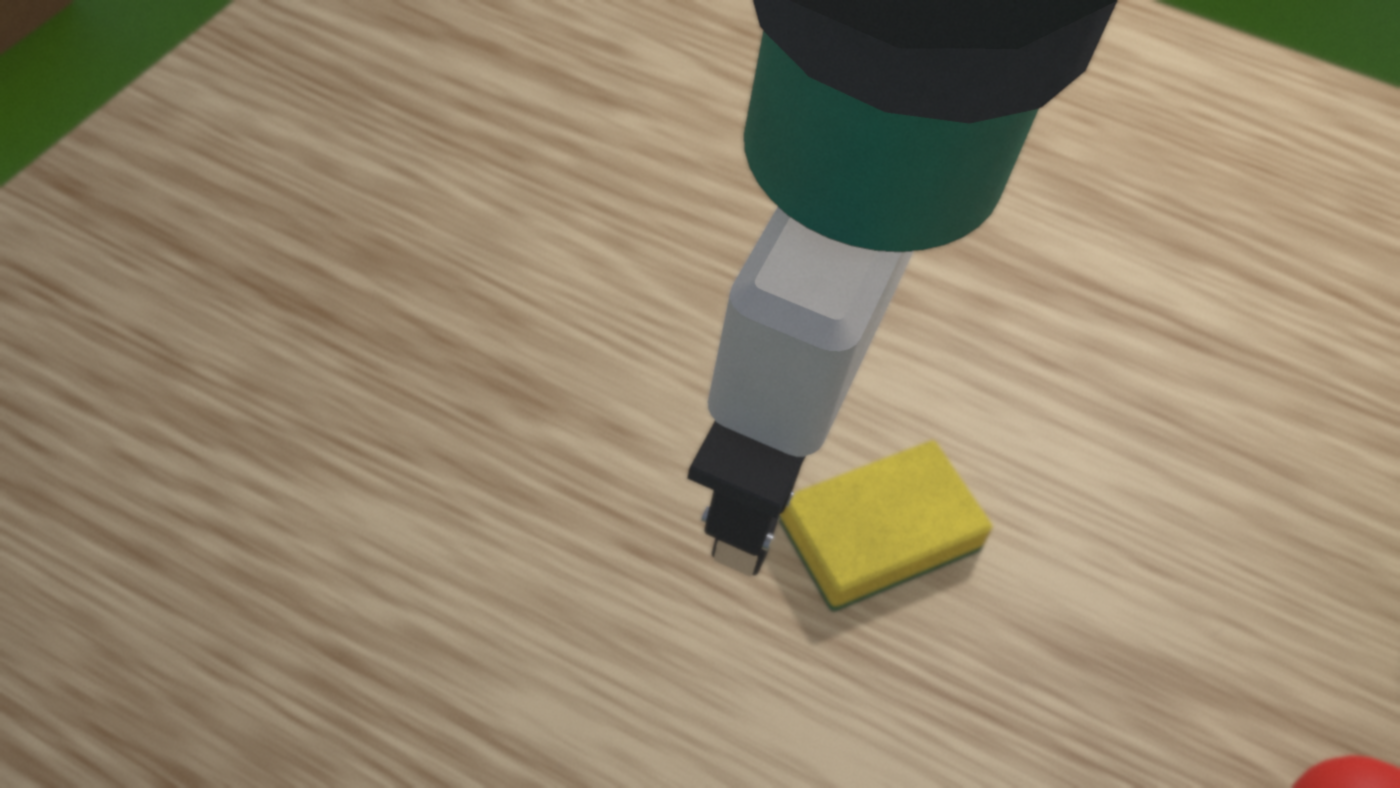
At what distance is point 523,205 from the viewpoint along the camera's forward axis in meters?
0.804

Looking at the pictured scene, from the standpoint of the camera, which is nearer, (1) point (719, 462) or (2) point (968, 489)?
(1) point (719, 462)

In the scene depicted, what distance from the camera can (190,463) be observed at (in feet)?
2.236

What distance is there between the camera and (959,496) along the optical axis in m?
0.667

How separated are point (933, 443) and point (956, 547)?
0.059 m

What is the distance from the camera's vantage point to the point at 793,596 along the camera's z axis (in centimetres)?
65.7

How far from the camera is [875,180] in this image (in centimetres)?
25.4

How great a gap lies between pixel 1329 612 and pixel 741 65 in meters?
0.501

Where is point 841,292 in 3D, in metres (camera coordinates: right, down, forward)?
(0.029, -0.021, 0.267)

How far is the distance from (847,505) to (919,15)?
18.79 inches

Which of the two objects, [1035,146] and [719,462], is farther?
[1035,146]

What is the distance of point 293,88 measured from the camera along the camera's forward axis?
33.59 inches

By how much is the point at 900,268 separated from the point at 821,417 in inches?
1.78

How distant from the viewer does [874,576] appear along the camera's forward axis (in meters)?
0.639

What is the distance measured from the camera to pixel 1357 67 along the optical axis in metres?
2.292

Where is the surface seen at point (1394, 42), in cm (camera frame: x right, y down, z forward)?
(124.7, -63.1, 234.0)

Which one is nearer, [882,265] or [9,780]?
[882,265]

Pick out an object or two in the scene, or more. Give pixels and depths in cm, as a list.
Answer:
- sponge (884, 525): 65.4 cm
